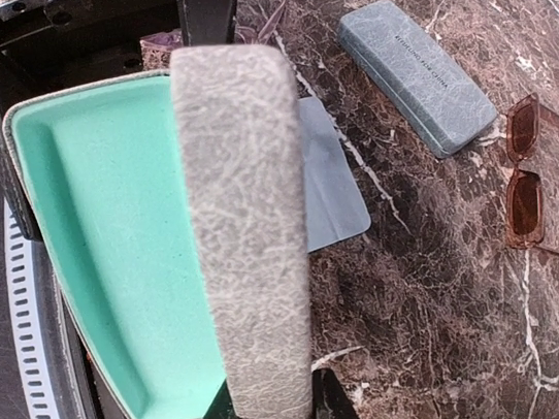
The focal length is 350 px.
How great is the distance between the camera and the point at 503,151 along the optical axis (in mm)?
286

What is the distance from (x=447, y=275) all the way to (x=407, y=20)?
9.20 inches

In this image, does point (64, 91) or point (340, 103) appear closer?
point (64, 91)

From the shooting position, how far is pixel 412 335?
0.249 m

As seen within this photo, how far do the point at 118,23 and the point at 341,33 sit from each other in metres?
0.236

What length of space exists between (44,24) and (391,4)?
1.005 ft

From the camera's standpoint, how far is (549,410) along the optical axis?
221mm

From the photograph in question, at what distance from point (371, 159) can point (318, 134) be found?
0.163 feet

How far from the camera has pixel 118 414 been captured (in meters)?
0.239

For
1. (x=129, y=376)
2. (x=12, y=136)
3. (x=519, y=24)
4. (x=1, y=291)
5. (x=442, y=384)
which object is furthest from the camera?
(x=519, y=24)

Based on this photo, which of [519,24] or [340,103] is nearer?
[340,103]

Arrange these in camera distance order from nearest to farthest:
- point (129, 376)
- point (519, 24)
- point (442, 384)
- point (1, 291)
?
point (129, 376), point (442, 384), point (1, 291), point (519, 24)

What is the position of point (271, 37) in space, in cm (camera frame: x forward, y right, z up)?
(32.6, -0.8, 17.2)

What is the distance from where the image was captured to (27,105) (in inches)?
3.52

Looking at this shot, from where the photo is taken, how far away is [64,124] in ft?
0.334

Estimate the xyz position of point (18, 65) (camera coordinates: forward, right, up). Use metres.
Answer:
(0.101, -0.099, 0.054)

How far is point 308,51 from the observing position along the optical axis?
0.320 meters

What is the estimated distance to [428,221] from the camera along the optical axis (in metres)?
0.272

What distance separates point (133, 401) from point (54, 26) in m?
0.169

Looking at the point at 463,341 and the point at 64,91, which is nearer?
the point at 64,91

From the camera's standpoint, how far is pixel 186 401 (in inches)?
6.18

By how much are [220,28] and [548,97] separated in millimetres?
378

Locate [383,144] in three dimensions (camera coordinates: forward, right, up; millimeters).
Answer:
(291, 89, 55)
